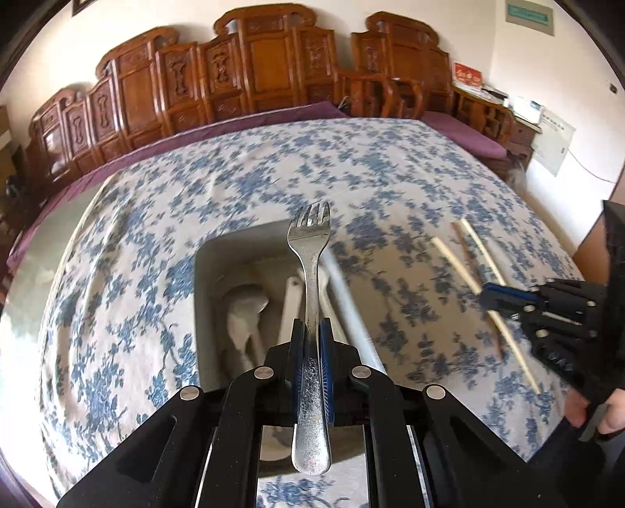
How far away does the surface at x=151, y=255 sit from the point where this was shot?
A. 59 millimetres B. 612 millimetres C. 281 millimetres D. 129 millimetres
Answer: C
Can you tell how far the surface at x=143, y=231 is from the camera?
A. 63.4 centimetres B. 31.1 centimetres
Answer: B
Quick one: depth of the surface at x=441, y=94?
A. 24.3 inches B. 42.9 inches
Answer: B
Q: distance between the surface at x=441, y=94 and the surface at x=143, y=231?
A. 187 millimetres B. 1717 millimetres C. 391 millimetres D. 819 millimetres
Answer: B
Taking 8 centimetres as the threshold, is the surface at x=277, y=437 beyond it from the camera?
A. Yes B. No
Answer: A
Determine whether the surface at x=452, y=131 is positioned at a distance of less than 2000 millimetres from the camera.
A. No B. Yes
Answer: B
